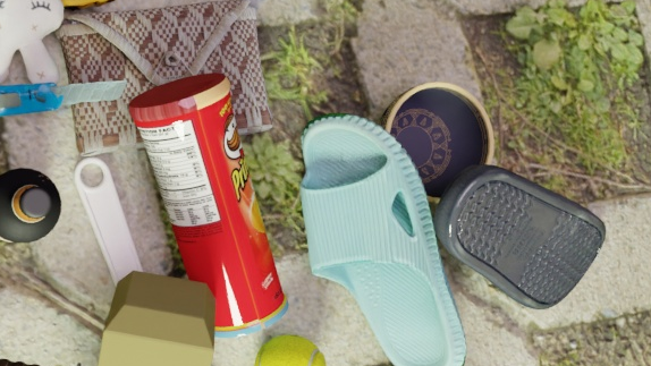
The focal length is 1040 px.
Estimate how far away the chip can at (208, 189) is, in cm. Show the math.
Edge pixels: (174, 80), (241, 334)
Physical size across the view ≈ 22.5 cm
Size in the image = sqrt((241 - 174)^2 + (334 - 80)^2) = 263 px
Depth = focal length * physical size / size in the image = 1040 * 22.5 / 263 = 89.0 cm
